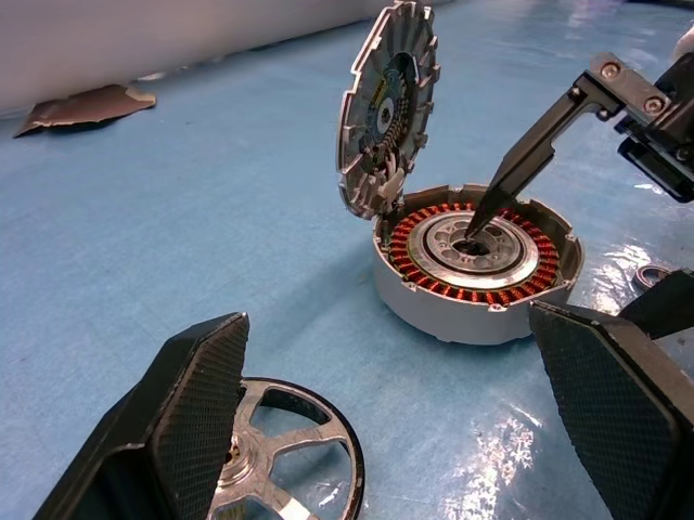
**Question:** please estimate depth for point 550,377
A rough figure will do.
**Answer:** Seen from the camera, point 550,377 lies at a depth of 10 centimeters.

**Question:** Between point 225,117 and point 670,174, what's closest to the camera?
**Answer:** Of the two, point 225,117 and point 670,174, the one nearest the camera is point 670,174.

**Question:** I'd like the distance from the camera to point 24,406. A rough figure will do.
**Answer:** From the lens, point 24,406 is about 18 centimeters away.

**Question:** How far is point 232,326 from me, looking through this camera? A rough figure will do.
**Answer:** Point 232,326 appears at a camera distance of 9 centimeters.

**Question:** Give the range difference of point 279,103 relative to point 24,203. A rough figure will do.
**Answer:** Along the optical axis, point 279,103 is offset behind point 24,203 by 13 centimeters.

